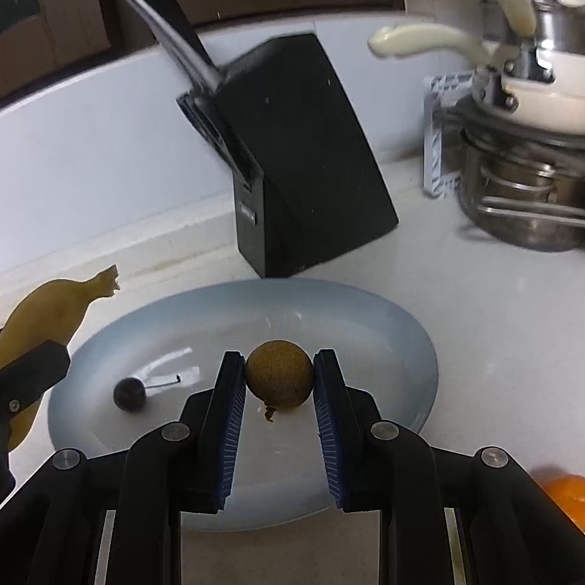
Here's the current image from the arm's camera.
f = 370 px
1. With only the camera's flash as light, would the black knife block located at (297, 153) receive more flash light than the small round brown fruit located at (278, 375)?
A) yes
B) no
B
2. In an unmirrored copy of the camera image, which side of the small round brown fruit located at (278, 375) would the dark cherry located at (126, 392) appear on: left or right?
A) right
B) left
B
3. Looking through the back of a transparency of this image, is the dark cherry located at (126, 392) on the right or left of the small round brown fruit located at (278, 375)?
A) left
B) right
B
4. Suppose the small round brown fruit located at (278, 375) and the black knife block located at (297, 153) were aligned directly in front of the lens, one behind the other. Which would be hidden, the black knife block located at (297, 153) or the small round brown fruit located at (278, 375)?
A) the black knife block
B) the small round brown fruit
A
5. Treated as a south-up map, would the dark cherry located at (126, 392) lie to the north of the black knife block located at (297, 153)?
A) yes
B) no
A
